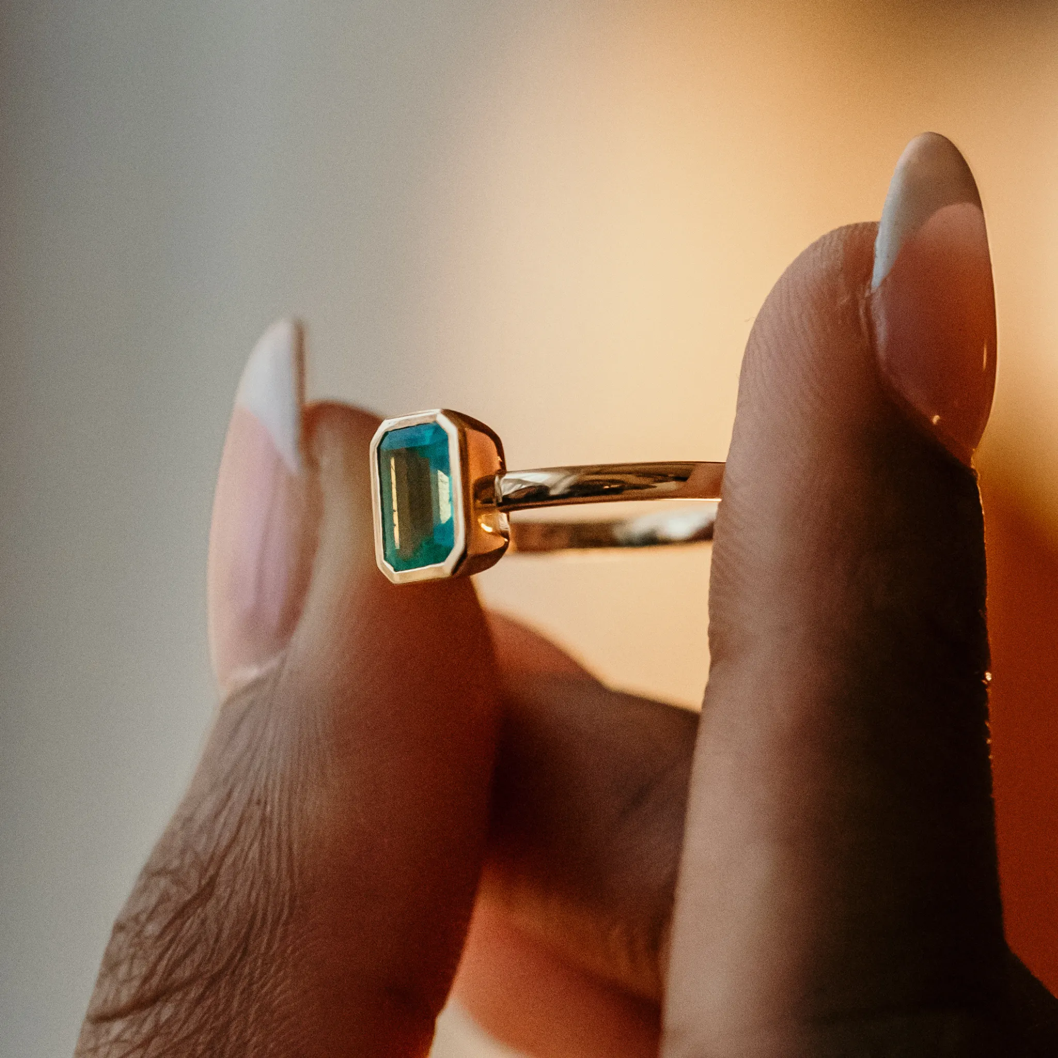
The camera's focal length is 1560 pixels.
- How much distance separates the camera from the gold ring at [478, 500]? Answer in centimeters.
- It's 9.1 centimeters away.
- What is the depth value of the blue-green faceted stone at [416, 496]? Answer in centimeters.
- Close to 9.2 centimeters.
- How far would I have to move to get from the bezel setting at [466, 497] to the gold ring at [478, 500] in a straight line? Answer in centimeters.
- Around 0.1 centimeters.
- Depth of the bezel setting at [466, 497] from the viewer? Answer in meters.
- Approximately 0.090 meters.
